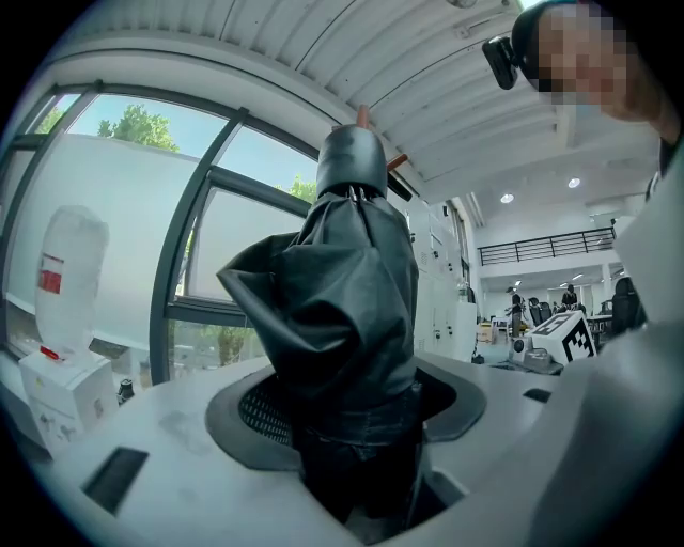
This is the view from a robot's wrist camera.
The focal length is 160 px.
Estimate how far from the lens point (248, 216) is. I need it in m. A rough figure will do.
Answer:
Its depth is about 1.00 metres.
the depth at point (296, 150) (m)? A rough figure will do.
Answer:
That's 1.25 metres.
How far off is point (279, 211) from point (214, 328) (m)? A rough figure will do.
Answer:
That's roughly 0.93 metres.
